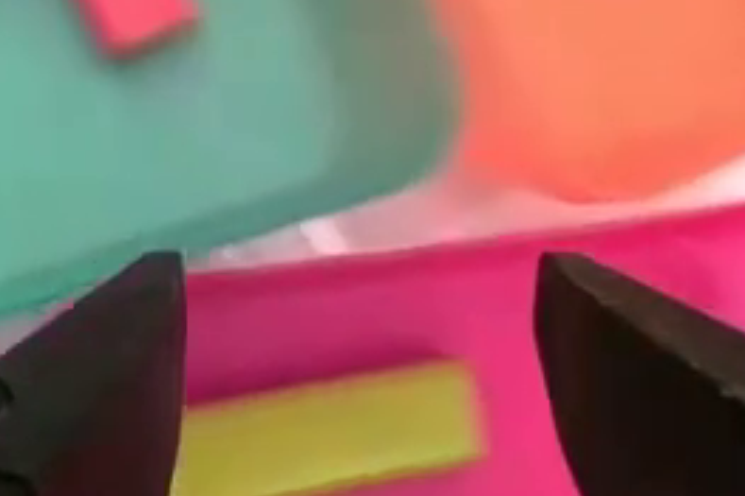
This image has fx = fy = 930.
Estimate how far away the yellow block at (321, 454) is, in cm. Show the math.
True size ≈ 2.3 cm
Edge pixels: (307, 386), (329, 492)
Apparent size = √((329 - 307)² + (492 - 386)²) = 108 px
Distance from the camera = focal length × true size / apparent size = 930 × 2.3 / 108 = 19.8 cm
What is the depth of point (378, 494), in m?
0.229
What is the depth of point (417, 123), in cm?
18.7
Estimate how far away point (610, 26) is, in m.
0.254
